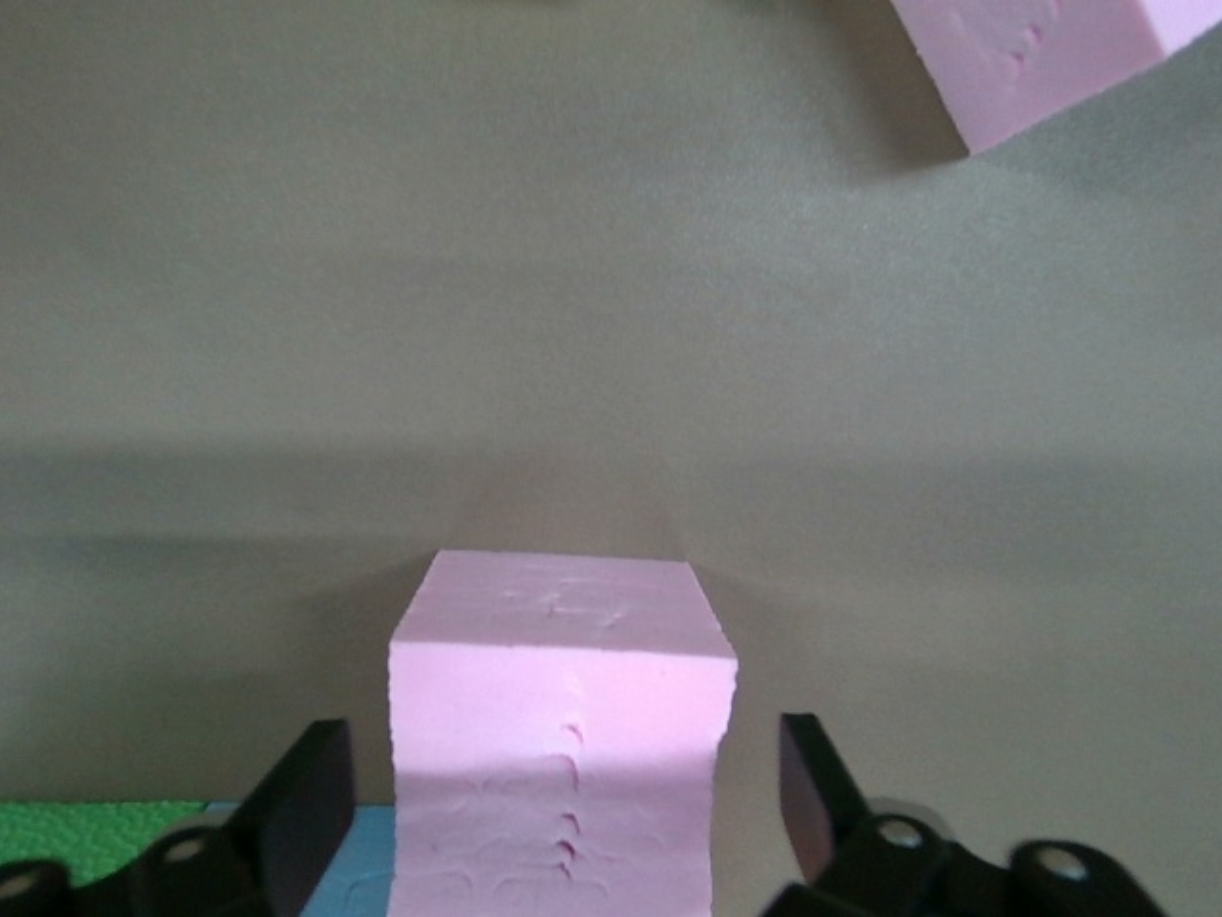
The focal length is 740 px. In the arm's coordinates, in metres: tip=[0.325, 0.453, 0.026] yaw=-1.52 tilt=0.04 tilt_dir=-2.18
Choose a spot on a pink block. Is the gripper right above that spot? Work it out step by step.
Pink block: pixel (566, 734)
Spot straight below the gripper: (566, 730)
Gap right in the picture ~ 0.001 m
Gap up in the picture ~ 0.017 m
Picture right, in the arm's axes = (cos(yaw), sin(yaw)) = (cos(-1.52), sin(-1.52)) = (0.051, -0.999)
Picture up, in the arm's axes = (-sin(yaw), cos(yaw)) = (0.999, 0.051)
Move = gap right * picture right + gap up * picture up = 0.001 * (0.051, -0.999) + 0.017 * (0.999, 0.051) = (0.017, 0.000) m
Target = tip + move = (0.325, 0.453) + (0.017, 0.000) = (0.342, 0.453) m
Distance to move = sqrt(0.017**2 + 0.000**2) = 0.017 m
Lined up (within 0.02 m)? 0.017 < 0.02, so yes
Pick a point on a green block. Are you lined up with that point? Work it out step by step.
Green block: pixel (96, 812)
Spot straight below the gripper: (566, 730)
Gap right in the picture ~ -0.123 m
Gap up in the picture ~ -0.034 m
Picture right, in the arm's axes = (cos(yaw), sin(yaw)) = (cos(-1.52), sin(-1.52)) = (0.051, -0.999)
Picture up, in the arm's axes = (-sin(yaw), cos(yaw)) = (0.999, 0.051)
Move = gap right * picture right + gap up * picture up = -0.123 * (0.051, -0.999) + (-0.034) * (0.999, 0.051) = (-0.040, 0.121) m
Target = tip + move = (0.325, 0.453) + (-0.040, 0.121) = (0.285, 0.574) m
Distance to move = sqrt((-0.040)**2 + 0.121**2) = 0.127 m
Lined up (within 0.02 m)? 0.127 >= 0.02, so no
